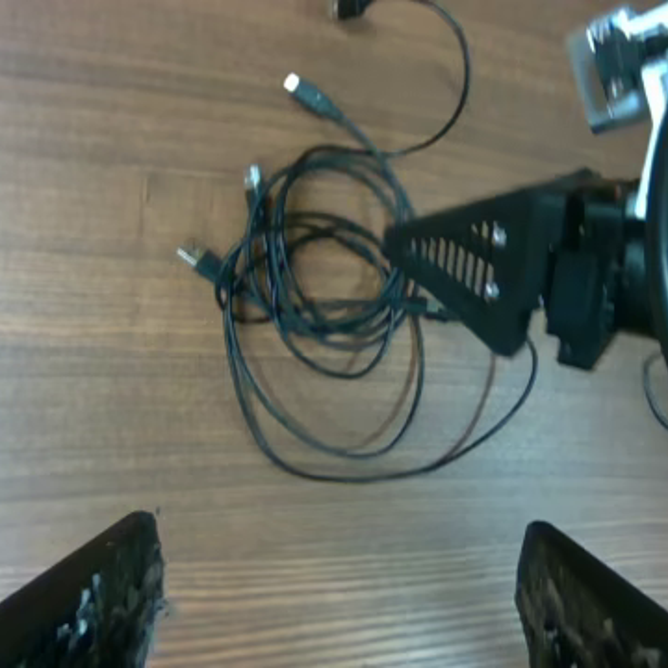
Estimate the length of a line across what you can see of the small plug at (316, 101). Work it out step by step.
Physical size ≈ 4.2 cm
Endpoints: (285, 78), (340, 119)
Size in pixels = √((340 − 285)² + (119 − 78)²) = 69 px
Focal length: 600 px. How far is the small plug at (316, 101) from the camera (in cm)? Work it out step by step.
Distance = focal length × physical size / size in pixels = 600 × 4.2 / 69 = 36.5 cm
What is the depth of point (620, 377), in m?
0.469
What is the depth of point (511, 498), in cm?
42.9
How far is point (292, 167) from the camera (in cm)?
37.3
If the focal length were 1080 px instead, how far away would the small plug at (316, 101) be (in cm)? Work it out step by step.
Distance = focal length × physical size / size in pixels = 1080 × 4.2 / 69 = 65.7 cm
